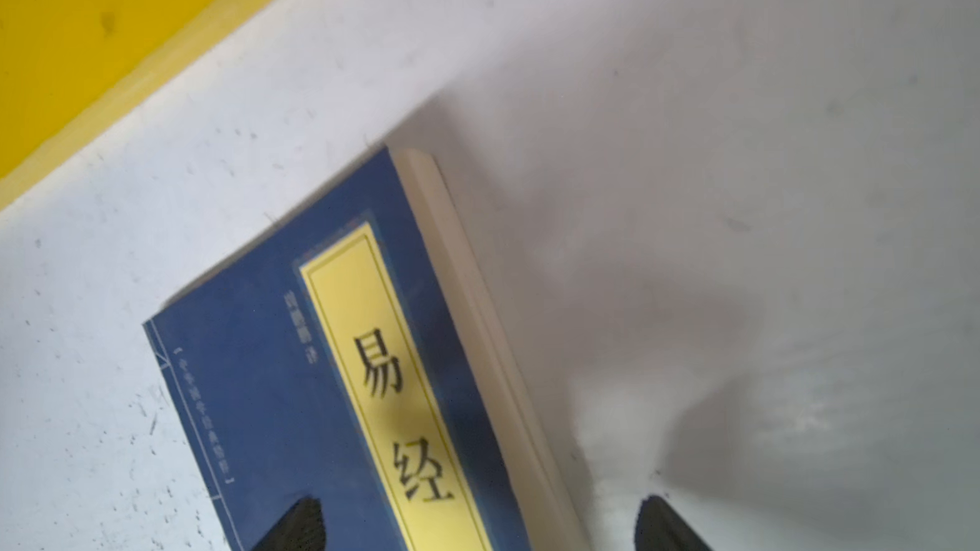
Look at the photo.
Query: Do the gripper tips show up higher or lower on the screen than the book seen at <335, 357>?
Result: Lower
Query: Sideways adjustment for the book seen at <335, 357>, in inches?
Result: 1.5in to the left
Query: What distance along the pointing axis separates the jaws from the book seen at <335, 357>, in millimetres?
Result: Around 34mm
